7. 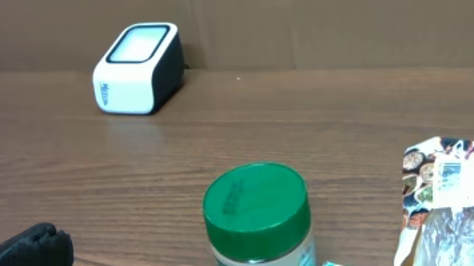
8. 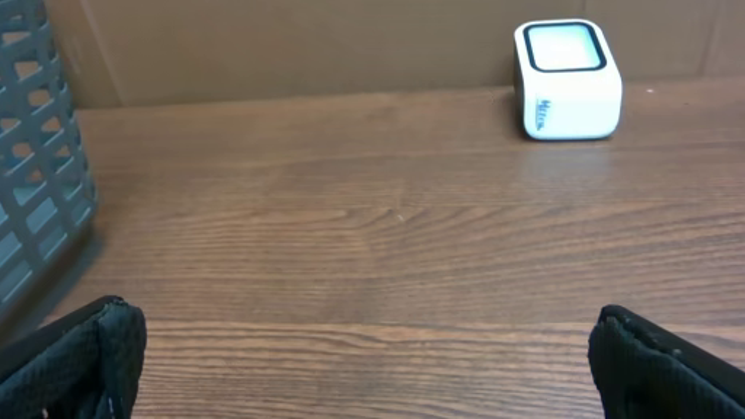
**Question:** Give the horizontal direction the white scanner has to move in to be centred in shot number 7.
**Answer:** Right

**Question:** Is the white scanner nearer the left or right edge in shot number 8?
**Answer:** Right

